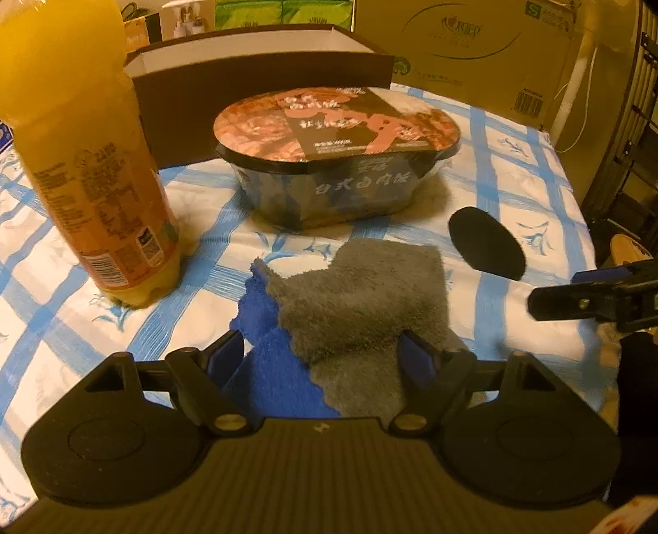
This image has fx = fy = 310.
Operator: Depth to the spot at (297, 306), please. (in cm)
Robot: 14.0
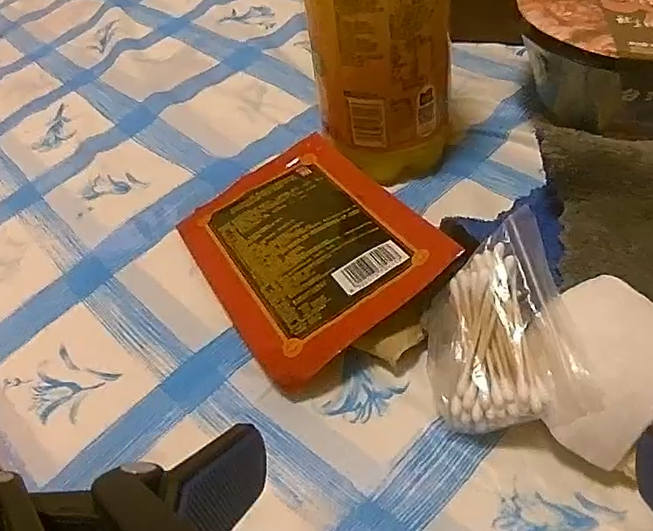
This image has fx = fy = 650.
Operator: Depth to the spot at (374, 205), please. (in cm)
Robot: 36.5
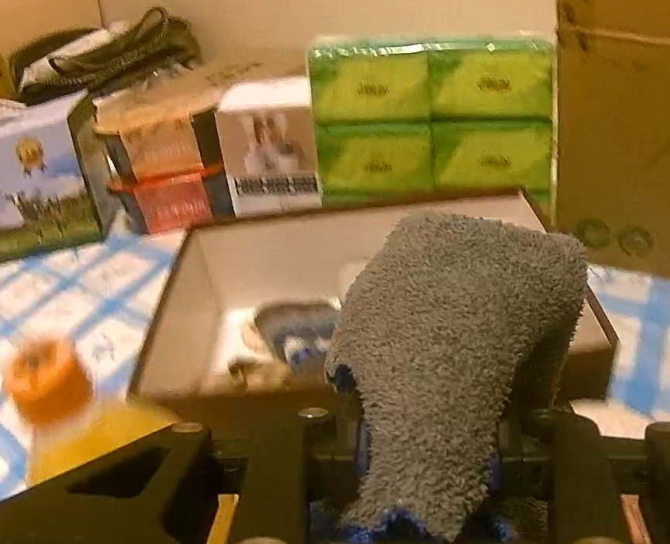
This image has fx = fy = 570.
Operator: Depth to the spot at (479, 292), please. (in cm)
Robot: 12.8
